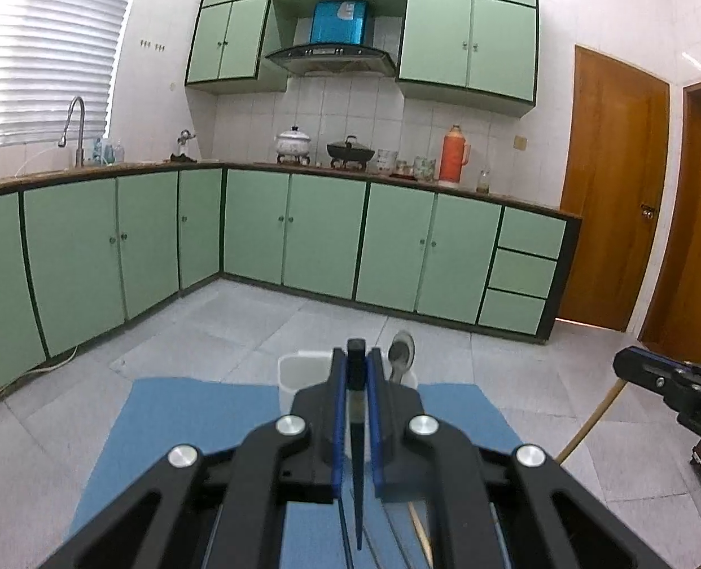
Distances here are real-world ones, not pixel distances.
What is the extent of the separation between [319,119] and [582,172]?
1.94m

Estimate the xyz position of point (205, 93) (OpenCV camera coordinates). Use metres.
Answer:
(-1.165, -1.516, 2.295)

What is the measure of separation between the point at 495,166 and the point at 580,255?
910 mm

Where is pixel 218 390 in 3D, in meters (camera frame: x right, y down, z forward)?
(-0.202, 0.163, 0.488)

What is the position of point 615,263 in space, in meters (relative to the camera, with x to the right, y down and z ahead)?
(1.993, -0.144, 2.049)

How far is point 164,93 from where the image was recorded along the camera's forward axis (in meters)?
1.89

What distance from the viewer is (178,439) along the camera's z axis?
0.38 meters

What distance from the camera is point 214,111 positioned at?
2.47 m

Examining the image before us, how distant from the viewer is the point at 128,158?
69.52 inches

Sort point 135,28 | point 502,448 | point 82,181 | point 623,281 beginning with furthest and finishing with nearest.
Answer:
point 623,281, point 135,28, point 82,181, point 502,448

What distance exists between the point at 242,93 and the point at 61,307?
2.13 m

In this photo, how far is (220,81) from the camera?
198.5 centimetres

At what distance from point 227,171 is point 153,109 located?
72.9 centimetres

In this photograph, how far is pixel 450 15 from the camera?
1475 mm

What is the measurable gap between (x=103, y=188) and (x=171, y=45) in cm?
140.0

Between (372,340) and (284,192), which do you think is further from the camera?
(284,192)

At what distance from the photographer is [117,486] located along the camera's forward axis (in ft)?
0.92

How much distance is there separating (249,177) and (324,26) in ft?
3.75

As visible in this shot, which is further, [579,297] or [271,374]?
[579,297]

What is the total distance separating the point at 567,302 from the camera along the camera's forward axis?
2.24 metres

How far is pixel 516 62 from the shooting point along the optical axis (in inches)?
58.02

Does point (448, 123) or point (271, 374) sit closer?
point (271, 374)

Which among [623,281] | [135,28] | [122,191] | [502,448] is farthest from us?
[623,281]
